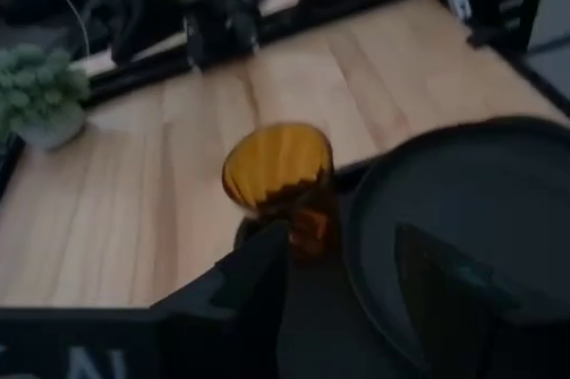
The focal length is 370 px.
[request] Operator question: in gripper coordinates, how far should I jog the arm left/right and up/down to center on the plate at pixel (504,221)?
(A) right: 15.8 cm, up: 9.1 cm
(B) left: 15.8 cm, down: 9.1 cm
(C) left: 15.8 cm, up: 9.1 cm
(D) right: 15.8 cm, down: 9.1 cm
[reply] D
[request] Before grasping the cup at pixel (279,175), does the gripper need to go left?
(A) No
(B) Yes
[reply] B
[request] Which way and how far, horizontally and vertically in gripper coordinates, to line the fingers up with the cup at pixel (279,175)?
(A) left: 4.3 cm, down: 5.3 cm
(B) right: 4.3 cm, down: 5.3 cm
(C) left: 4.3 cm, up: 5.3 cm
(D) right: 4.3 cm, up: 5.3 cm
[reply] A
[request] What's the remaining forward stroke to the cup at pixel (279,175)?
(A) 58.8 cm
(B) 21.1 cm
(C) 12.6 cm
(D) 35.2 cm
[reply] B
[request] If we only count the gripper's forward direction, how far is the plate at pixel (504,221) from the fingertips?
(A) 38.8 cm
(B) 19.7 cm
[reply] B
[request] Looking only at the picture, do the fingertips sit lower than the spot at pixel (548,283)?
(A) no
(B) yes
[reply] A
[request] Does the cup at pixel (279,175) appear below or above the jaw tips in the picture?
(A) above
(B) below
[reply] A
